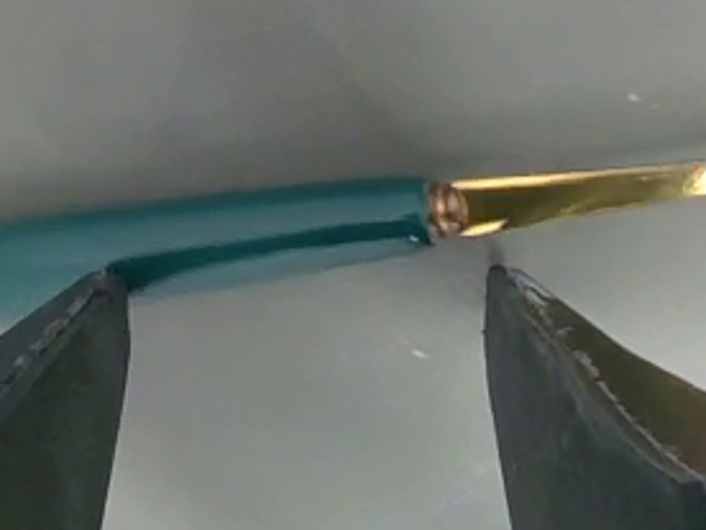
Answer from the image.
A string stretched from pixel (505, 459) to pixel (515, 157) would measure 4 centimetres.
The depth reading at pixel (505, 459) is 14 centimetres.
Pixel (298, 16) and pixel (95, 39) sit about 3 centimetres from each other.
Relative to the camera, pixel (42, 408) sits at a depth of 10 centimetres.
